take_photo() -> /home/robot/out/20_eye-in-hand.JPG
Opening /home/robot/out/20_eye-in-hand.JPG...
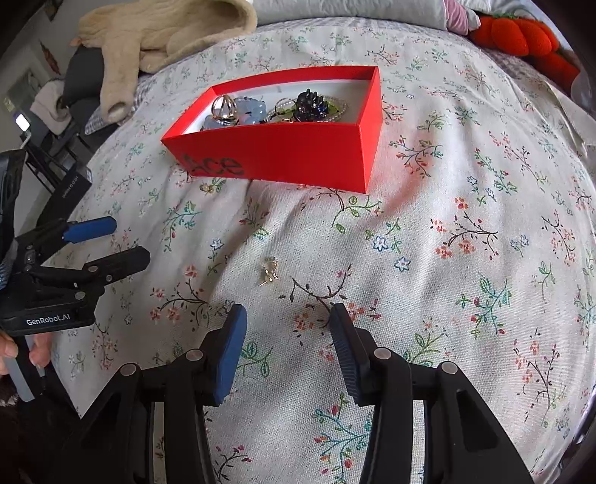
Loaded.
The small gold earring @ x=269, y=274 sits 140 millimeters from the camera.
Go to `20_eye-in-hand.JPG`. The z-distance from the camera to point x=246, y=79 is 190 millimeters.
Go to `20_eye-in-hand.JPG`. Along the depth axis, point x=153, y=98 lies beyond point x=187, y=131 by 276 millimeters.
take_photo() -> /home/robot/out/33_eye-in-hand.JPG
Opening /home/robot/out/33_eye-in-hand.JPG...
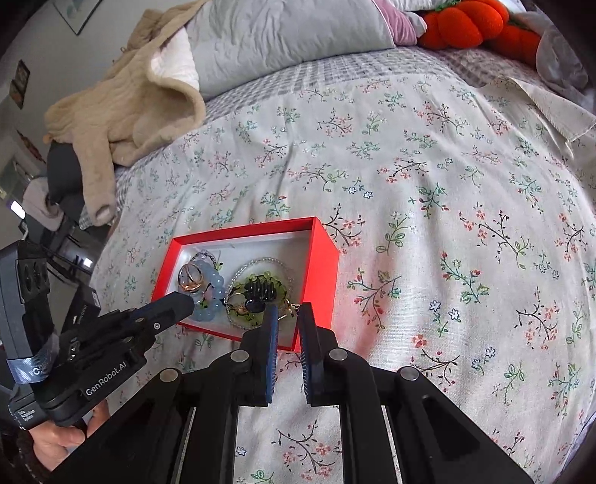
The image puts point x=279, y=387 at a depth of 163 millimeters.
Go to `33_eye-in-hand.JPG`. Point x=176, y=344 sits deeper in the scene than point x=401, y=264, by 51 millimeters.
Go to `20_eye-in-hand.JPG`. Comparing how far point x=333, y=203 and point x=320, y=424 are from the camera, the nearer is point x=320, y=424.
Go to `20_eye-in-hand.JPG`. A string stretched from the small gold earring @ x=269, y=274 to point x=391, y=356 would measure 87 millimeters.
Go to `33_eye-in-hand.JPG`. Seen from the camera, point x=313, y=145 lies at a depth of 331 millimeters.
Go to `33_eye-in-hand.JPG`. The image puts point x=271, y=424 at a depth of 147 millimeters.
